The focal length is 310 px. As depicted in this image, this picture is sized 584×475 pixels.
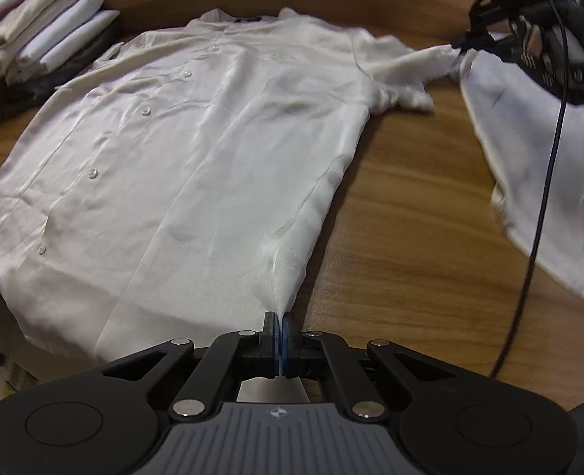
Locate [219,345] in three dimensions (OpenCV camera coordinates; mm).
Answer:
(-23, 34, 90)

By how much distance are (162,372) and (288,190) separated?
0.171m

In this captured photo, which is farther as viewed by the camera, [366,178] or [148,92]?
[148,92]

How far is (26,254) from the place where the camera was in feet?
0.656

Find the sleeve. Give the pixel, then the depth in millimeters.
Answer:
(406,66), 293 millimeters

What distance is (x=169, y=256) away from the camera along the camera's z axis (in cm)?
19.7

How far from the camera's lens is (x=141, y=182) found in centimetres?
23.7

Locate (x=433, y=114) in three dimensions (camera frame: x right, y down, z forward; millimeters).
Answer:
(147, -128, 275)

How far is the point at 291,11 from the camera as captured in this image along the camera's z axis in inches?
16.51

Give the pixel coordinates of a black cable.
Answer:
[543, 206]

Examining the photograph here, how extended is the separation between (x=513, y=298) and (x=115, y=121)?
418mm

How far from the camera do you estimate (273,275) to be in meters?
0.176

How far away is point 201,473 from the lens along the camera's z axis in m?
0.039

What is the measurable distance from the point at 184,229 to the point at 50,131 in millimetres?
323

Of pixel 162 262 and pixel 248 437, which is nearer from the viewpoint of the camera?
pixel 248 437

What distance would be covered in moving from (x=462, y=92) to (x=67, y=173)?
45.4cm

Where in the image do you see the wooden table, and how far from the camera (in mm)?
(411, 225), 209 mm

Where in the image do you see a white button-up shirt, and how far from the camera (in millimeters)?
(188, 142), 258 millimeters

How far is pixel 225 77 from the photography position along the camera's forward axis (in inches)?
12.60

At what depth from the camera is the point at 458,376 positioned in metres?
0.066

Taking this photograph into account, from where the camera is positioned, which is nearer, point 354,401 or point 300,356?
point 354,401
